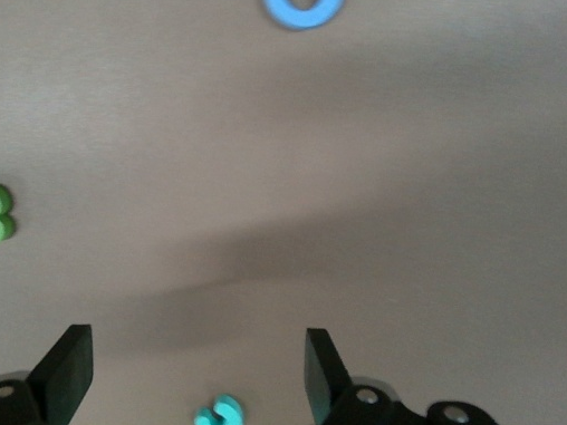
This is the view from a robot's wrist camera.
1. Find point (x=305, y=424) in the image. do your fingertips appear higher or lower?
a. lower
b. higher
b
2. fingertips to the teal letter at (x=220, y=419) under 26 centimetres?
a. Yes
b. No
a
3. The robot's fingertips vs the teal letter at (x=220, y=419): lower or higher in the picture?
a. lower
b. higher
b
